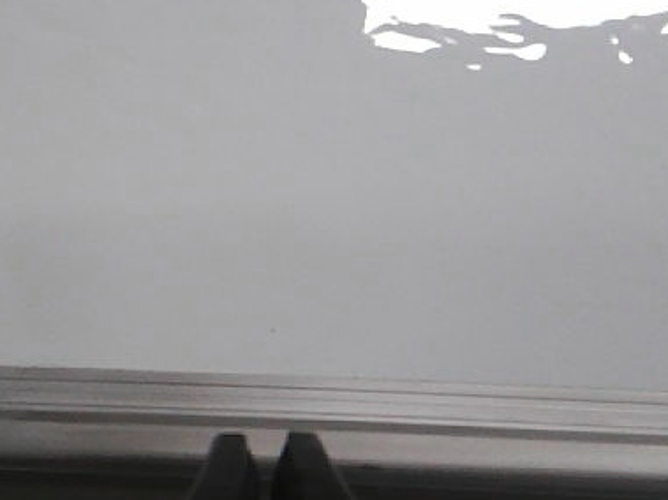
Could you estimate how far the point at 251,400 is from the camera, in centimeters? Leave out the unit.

17.9

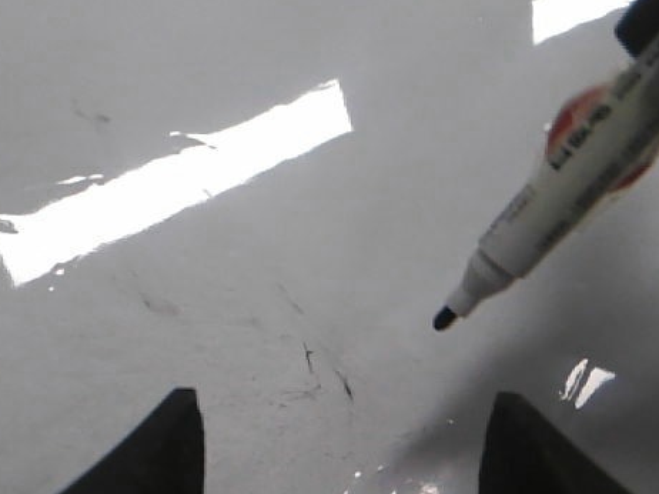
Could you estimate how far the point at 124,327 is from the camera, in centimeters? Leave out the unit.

21.2

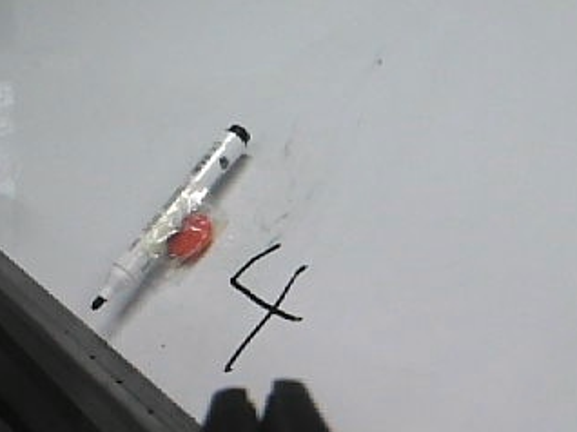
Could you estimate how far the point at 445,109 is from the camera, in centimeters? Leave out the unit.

44.9

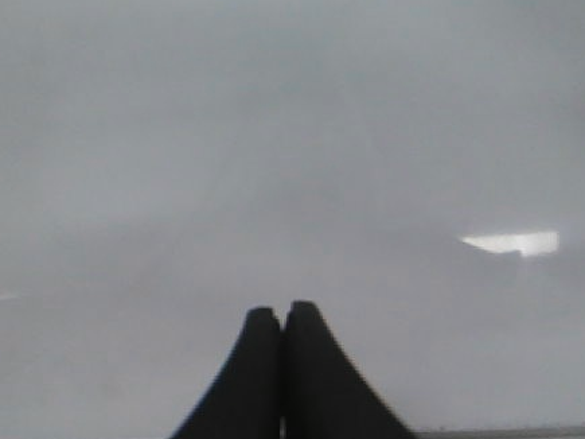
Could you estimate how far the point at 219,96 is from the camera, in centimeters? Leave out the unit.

22.2

